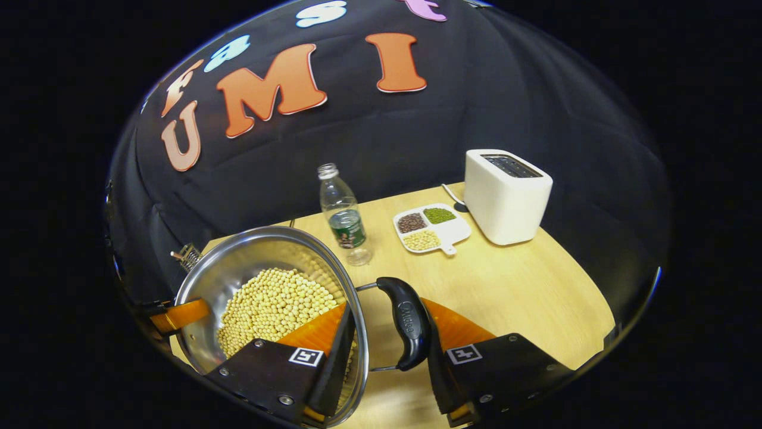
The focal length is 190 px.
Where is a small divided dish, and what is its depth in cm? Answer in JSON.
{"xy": [453, 230], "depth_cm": 38.1}
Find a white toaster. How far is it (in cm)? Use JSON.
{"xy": [506, 194], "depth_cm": 26.3}
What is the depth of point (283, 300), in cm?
17.9
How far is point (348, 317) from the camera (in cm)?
10.8
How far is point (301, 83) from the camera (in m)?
0.366
